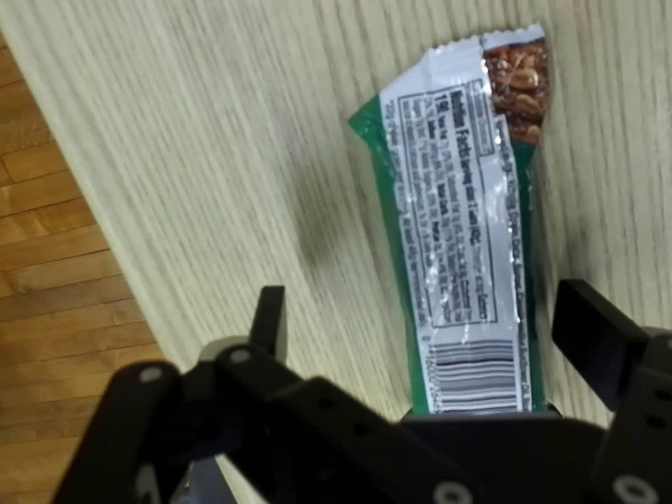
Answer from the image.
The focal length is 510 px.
Please report the distance between the lens and point (16, 423). about 52.4 inches
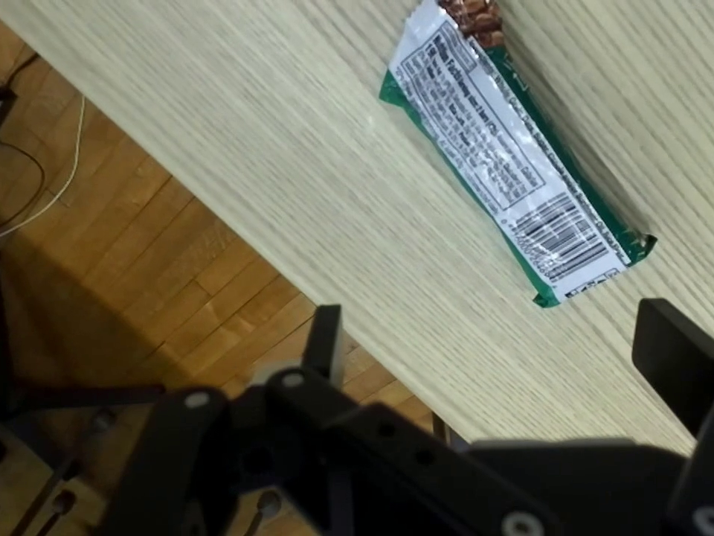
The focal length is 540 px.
Please report the distance between the lens and point (93, 466). about 64.2 inches
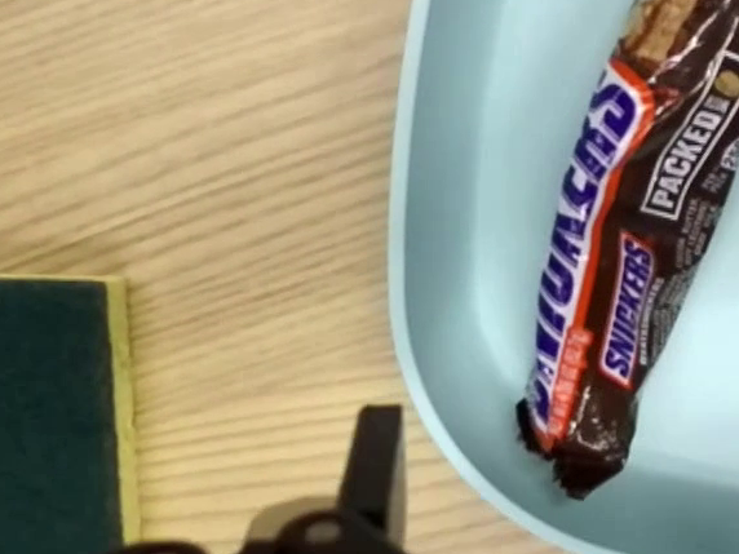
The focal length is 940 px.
Please report the distance between the lens and point (650, 231). about 7.6 inches
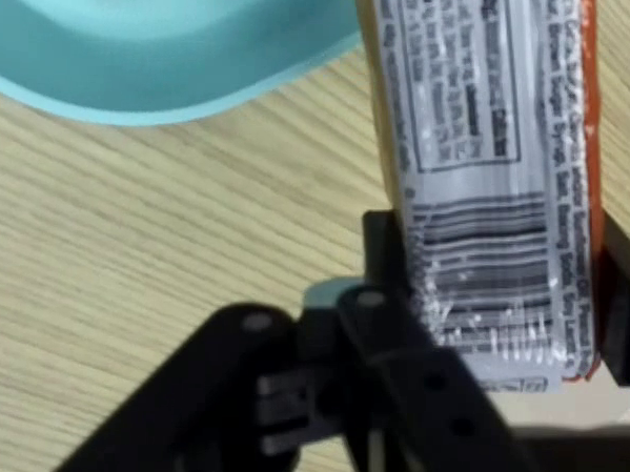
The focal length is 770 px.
Please report the distance between the lens and point (576, 104). about 5.2 inches
